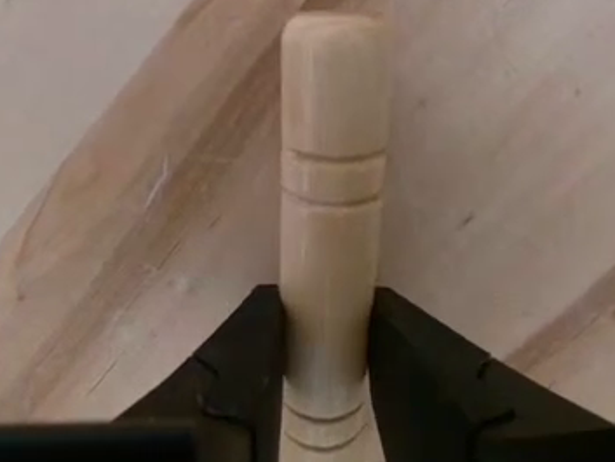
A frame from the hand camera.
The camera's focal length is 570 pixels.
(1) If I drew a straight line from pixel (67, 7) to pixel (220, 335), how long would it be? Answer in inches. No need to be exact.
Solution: 2
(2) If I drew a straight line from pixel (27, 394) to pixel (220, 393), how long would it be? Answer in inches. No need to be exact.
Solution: 3
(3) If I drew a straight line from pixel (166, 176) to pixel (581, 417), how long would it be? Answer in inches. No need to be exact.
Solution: 3
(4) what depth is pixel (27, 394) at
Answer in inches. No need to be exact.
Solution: 5
